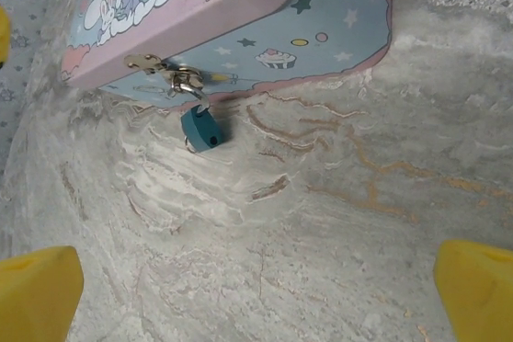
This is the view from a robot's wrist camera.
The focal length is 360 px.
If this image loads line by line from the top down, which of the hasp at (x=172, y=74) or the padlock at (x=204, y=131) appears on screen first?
the hasp
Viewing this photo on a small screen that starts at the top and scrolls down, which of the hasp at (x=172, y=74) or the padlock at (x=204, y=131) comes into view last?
the padlock
